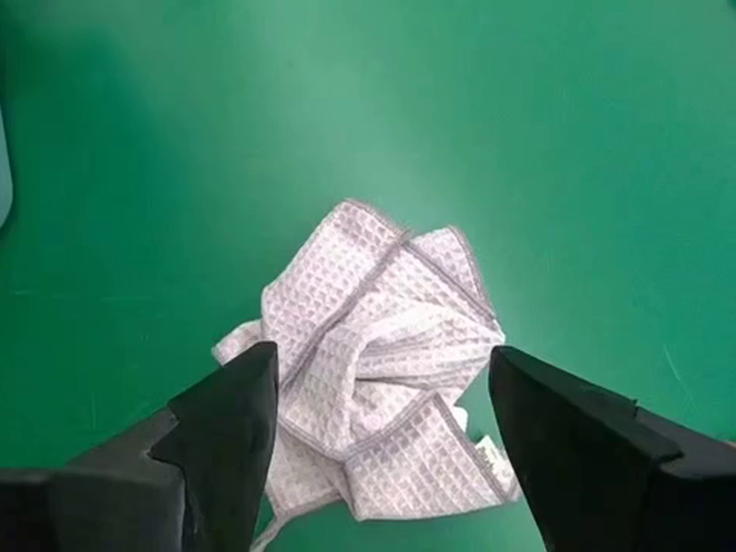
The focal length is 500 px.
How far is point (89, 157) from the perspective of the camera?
0.356 m

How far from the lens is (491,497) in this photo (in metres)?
0.297

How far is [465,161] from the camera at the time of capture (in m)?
0.358

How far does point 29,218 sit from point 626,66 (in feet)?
1.470

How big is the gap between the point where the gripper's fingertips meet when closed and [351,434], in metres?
0.174

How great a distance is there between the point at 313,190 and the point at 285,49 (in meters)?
0.117

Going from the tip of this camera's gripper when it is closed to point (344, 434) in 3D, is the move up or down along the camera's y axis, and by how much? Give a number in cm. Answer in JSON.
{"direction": "down", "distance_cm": 6.4}

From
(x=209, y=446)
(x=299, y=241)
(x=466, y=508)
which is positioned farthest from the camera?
(x=299, y=241)

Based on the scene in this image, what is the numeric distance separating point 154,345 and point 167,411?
28.2 cm

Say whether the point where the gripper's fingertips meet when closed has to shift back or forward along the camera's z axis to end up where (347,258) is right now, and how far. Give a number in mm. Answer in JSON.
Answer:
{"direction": "forward", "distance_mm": 202}

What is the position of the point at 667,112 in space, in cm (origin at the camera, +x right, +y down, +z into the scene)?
(21.3, -11.7, 36.7)

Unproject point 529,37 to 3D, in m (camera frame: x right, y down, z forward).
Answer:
(0.120, -0.178, 0.379)

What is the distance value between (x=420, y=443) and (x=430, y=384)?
0.118 ft

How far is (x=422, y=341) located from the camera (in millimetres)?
296

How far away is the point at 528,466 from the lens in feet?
0.301

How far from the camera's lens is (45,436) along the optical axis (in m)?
0.314

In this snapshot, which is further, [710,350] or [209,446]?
[710,350]

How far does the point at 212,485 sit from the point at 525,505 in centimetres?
29.5

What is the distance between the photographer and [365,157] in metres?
0.358

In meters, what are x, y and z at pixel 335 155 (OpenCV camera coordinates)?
(-0.024, -0.086, 0.358)

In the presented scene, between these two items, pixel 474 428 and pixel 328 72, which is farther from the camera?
pixel 328 72

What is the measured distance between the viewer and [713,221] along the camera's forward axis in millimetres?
350

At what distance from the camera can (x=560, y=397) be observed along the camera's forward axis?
81 mm

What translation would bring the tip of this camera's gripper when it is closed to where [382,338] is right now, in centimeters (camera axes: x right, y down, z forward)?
(0.3, 1.5, 16.3)

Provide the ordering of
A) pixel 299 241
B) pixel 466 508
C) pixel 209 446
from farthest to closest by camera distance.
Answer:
pixel 299 241
pixel 466 508
pixel 209 446

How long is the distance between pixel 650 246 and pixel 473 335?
14.6 centimetres
